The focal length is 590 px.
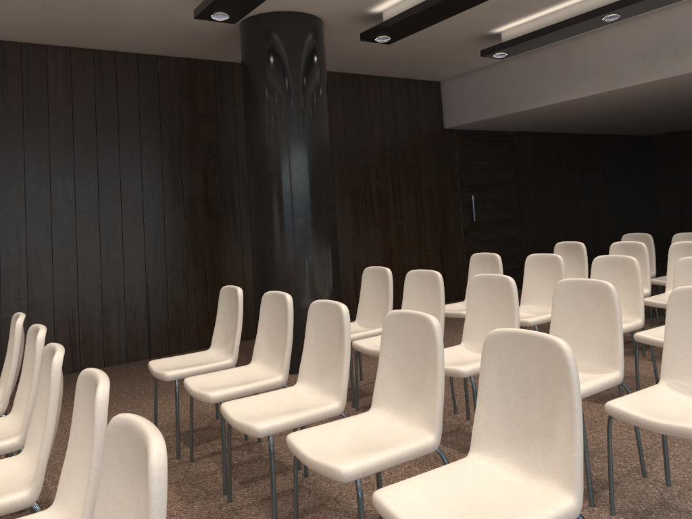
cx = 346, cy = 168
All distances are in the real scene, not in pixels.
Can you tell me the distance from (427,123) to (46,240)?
16.6 feet

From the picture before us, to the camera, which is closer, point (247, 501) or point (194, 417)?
point (247, 501)

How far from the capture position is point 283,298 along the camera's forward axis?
3340 mm

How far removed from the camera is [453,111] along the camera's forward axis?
8419 mm

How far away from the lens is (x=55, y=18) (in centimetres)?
507

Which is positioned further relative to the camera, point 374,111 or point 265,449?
point 374,111

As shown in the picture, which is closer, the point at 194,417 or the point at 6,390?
the point at 6,390

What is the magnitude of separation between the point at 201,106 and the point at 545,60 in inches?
161

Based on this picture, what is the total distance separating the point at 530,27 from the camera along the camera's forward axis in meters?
6.02

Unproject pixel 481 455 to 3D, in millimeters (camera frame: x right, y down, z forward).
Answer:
(450, 954, 1969)

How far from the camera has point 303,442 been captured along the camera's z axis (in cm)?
223

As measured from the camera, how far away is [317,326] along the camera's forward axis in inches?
117

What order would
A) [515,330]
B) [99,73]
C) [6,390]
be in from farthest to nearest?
[99,73]
[6,390]
[515,330]

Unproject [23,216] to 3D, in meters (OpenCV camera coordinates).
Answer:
(-2.99, 0.45, 5.49)

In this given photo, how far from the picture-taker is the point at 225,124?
264 inches

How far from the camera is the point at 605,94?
6661 mm

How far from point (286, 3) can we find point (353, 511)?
3.86m

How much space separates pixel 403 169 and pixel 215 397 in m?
5.46

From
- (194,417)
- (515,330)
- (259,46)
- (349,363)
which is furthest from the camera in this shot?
(259,46)

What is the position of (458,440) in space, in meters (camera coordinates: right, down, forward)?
(0.64, 1.54, 3.35)

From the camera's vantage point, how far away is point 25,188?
552 centimetres

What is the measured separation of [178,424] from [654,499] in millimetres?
2431

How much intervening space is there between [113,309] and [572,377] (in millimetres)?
5117
